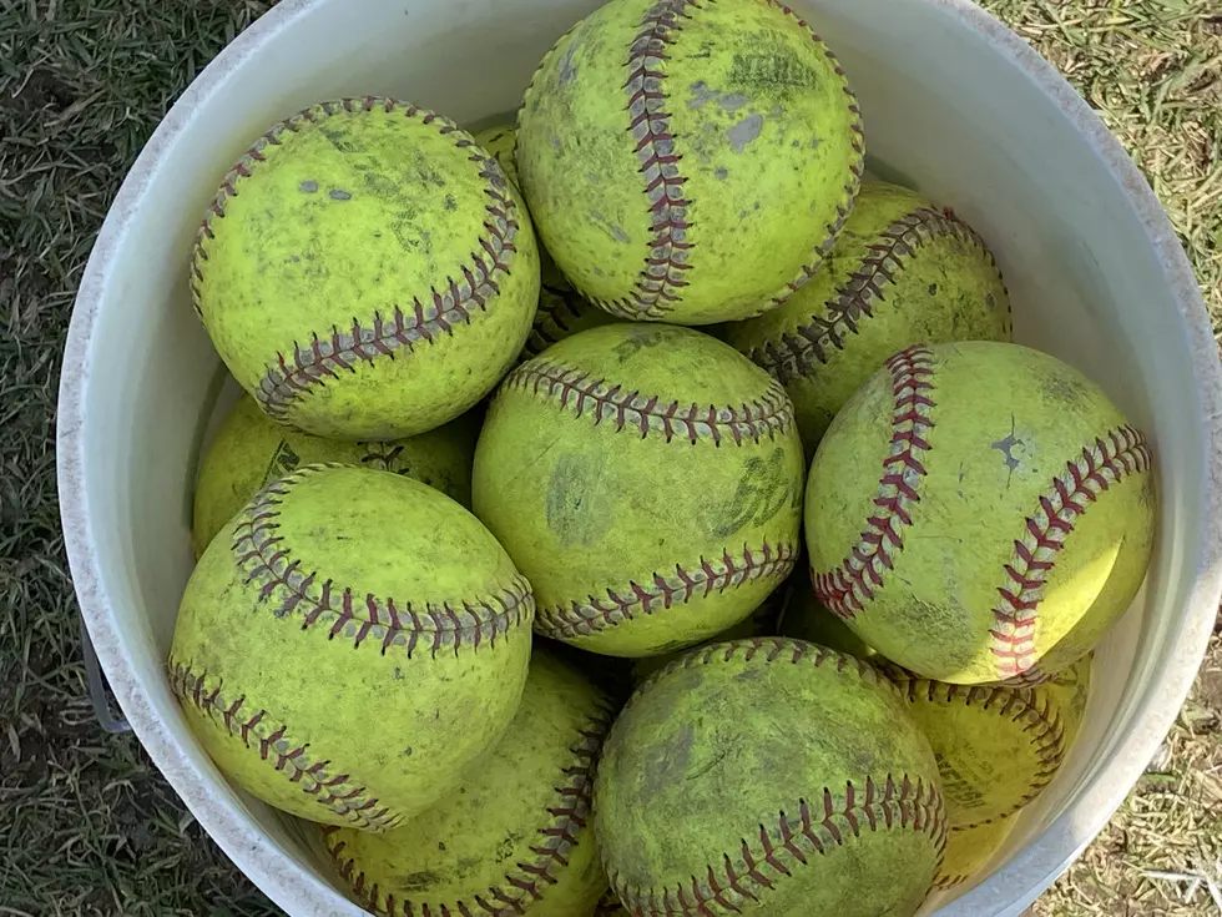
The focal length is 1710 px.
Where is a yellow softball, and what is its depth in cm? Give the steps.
Position in the image: (351, 645)
Edges: (246, 787), (455, 503)
Size in the image = √((455 − 246)² + (787 − 503)²) = 353 px
Actual size ≈ 9.5 cm
Distance from the camera = focal length × actual size ÷ size in the image = 1710 × 9.5 ÷ 353 = 46.0 cm
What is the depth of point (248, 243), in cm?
47.6
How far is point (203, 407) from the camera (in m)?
0.561
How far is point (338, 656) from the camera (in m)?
0.450
